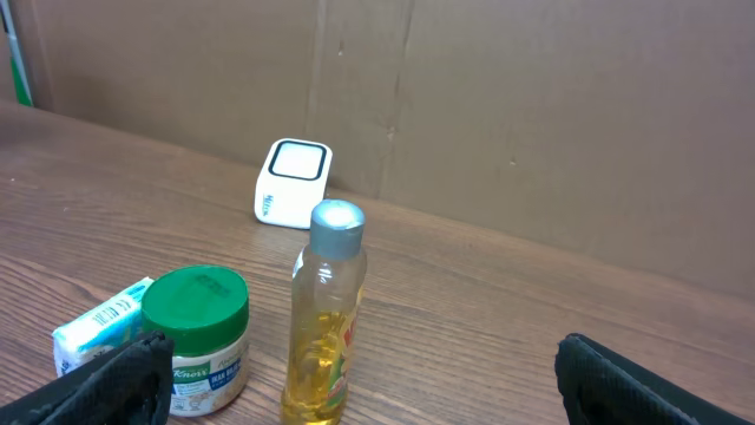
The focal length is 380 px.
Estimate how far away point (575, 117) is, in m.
0.530
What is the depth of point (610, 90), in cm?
50.6
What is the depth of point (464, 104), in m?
0.568
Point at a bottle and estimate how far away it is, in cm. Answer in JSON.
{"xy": [332, 263], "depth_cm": 21.7}
